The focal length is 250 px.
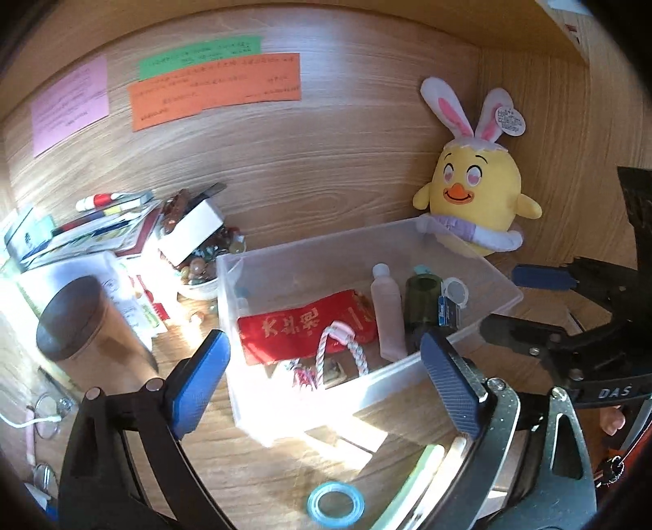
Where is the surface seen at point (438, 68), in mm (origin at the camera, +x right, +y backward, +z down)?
(175, -272, -304)

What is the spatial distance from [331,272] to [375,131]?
0.208 m

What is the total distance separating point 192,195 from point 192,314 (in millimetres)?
148

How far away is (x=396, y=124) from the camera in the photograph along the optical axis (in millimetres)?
318

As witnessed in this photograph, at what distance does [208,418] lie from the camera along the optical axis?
0.574 feet

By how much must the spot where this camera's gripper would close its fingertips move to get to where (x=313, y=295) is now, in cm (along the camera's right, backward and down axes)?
(-1.4, -16.1, 0.1)

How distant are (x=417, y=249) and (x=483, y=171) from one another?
5.61 inches

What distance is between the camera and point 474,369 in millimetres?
76

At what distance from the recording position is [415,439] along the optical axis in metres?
0.161

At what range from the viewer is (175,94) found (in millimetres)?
198

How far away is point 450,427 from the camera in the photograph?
0.538 feet

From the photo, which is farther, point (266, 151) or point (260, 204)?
point (260, 204)

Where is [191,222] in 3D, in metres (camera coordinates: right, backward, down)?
(-0.139, -0.229, -0.043)

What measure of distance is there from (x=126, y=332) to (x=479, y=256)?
35.1 cm

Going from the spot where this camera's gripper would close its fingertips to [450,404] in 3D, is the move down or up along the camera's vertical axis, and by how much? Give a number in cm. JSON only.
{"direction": "down", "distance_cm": 1.8}

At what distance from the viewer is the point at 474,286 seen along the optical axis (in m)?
0.243

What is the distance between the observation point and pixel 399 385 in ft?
0.580

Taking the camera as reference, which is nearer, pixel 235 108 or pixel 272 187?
pixel 235 108

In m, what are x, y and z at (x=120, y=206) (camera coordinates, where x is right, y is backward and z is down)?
(-0.228, -0.202, -0.064)

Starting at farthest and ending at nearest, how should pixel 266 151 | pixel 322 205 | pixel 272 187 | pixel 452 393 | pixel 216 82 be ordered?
pixel 322 205
pixel 272 187
pixel 266 151
pixel 216 82
pixel 452 393

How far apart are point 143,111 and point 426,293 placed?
373mm

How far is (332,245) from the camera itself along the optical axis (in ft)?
0.870

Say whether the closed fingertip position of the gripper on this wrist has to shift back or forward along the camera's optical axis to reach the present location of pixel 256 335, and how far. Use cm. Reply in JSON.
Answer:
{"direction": "forward", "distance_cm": 8.5}

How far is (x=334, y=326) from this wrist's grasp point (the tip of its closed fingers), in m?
0.081

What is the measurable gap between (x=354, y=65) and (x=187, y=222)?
28.0cm

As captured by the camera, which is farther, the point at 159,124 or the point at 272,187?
the point at 272,187

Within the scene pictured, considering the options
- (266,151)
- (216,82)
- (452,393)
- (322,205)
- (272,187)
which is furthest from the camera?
(322,205)
